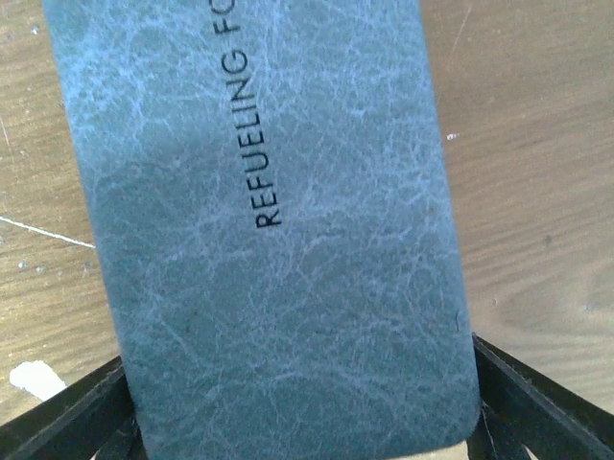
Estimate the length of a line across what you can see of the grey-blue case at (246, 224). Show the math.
Physical size: about 6.3 cm
Endpoints: (97, 248), (448, 192)
Apparent size = sqrt((448 - 97)^2 + (248 - 192)^2) = 355 px
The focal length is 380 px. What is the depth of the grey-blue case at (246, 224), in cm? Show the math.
Distance = focal length * physical size / apparent size = 380 * 6.3 / 355 = 6.7 cm
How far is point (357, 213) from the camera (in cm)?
6.5
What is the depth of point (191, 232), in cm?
6.6
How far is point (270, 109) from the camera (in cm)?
6.4
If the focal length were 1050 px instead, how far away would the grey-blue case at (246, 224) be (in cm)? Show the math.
Distance = focal length * physical size / apparent size = 1050 * 6.3 / 355 = 18.6 cm
